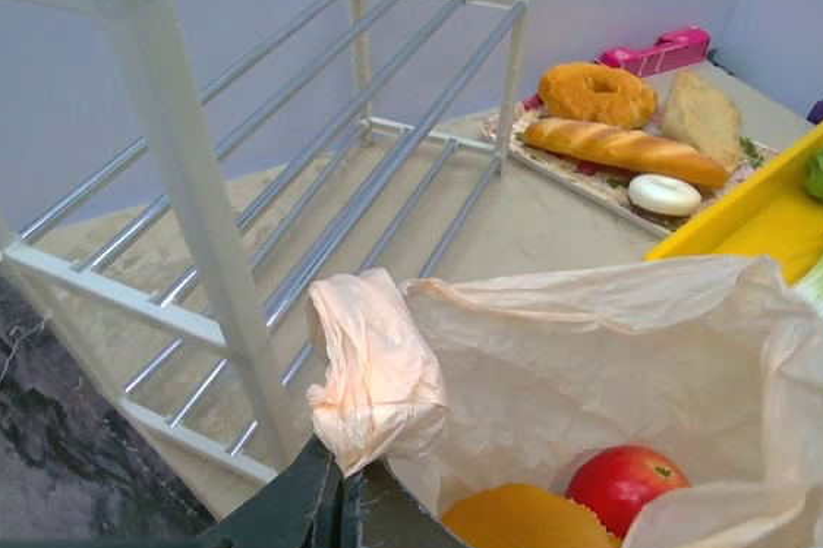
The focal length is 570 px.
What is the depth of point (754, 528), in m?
0.227
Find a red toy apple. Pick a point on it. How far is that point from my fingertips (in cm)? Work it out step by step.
Where the fingertips would meet: pixel (349, 434), depth ≈ 14.8 cm
Red toy apple: pixel (621, 484), depth ≈ 29.8 cm
Ahead = object depth − fingertip depth = 29.8 − 14.8 = 15.0 cm
Right of the fingertips ≈ 13.4 cm
Down from the fingertips ≈ 5.1 cm
Total distance = √(ahead² + right² + down²) = √(15.0² + 13.4² + 5.1²) = 20.8 cm
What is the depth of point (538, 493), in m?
0.306
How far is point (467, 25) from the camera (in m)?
0.680
